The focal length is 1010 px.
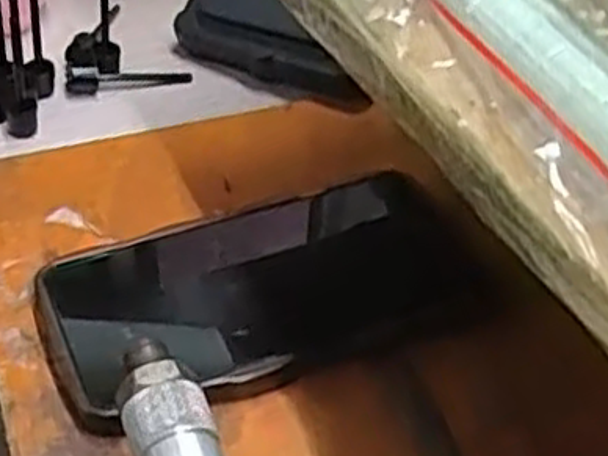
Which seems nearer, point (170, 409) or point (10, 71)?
point (170, 409)

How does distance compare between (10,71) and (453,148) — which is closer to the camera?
(453,148)

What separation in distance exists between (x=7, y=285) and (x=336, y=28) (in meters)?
0.17

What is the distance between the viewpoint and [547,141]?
0.823 feet

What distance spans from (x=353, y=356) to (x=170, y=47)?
0.706ft

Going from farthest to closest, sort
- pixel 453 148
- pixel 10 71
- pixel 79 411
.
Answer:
1. pixel 10 71
2. pixel 79 411
3. pixel 453 148

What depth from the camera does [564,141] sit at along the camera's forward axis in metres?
0.25

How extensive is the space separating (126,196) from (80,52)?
0.320ft

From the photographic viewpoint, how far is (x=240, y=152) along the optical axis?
46.4cm

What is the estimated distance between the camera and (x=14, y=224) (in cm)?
41.8

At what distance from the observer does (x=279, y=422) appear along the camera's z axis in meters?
0.36

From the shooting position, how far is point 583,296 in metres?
0.23

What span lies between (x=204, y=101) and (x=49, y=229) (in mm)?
118

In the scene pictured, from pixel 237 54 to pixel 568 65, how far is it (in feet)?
0.88

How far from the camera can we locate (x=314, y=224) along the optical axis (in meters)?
0.56

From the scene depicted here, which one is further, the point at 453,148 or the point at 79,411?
the point at 79,411

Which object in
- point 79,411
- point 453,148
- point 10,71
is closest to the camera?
point 453,148

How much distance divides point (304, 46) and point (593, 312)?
0.957ft

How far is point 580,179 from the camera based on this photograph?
24.2 cm

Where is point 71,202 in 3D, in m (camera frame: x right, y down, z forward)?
(-0.101, -0.010, 0.431)

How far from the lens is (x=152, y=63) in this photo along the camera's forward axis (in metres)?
0.51

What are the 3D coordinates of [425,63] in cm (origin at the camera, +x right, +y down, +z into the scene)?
(3.3, -4.5, 28.2)

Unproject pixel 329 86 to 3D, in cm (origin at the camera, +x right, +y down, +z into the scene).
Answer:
(1.2, -6.9, 49.5)
